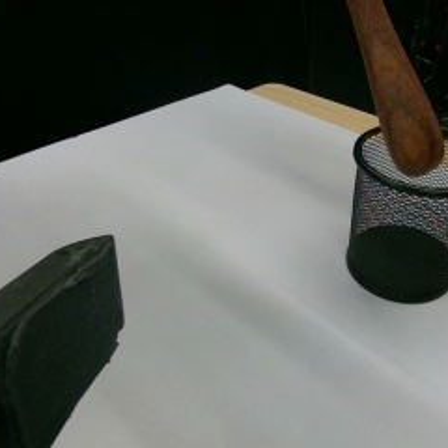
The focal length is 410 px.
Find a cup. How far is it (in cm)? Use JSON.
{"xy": [415, 210], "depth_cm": 23.6}
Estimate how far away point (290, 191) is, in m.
0.398
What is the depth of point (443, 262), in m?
0.266
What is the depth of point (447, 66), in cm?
176.0
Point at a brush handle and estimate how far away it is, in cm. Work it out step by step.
Location: (404, 107)
Edges: (371, 92), (415, 76)
Size in pixels = √((415 - 371)² + (92 - 76)²) = 47 px
Actual size ≈ 2.3 cm
Depth = focal length × actual size / size in pixels = 410 × 2.3 / 47 = 20.1 cm
